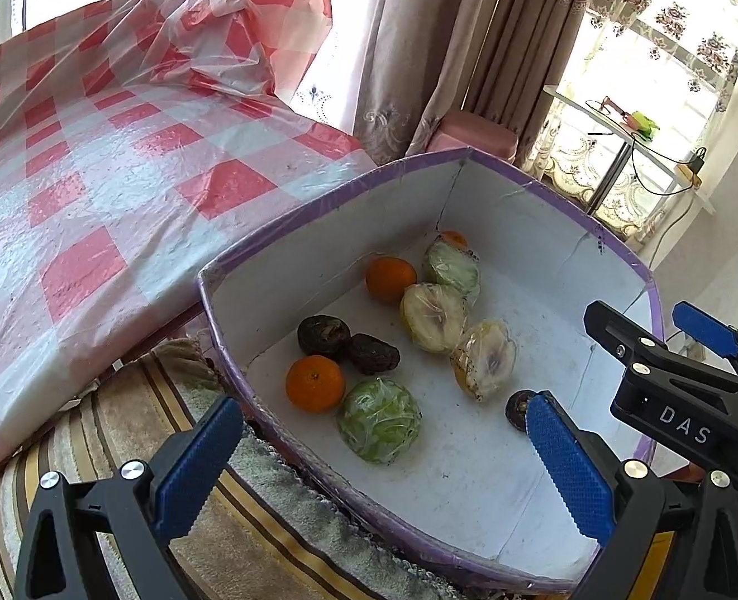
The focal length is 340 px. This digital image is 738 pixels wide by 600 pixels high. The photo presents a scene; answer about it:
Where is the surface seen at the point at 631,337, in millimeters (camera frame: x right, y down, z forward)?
(114, 16, 117)

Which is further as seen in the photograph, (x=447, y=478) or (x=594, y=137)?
(x=594, y=137)

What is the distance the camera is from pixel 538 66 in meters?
1.021

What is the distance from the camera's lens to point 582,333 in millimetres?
335

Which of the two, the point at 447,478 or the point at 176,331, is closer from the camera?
the point at 176,331

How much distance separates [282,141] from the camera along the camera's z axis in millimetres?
265

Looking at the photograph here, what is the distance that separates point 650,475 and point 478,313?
0.932 ft

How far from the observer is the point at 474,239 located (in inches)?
14.96

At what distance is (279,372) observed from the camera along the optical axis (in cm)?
25.3

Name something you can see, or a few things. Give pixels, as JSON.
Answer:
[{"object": "red-checked plastic-covered bench", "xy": [76, 198]}]

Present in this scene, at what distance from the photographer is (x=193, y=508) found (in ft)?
0.219

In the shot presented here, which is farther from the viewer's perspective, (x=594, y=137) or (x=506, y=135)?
(x=594, y=137)

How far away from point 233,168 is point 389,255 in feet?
0.585

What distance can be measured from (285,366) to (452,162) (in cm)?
24.7

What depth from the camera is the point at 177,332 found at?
6.85 inches

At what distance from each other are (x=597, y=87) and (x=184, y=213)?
1783 mm

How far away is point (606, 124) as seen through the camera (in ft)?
2.467

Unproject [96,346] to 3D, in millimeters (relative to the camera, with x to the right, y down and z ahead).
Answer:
(-132, 22, 127)
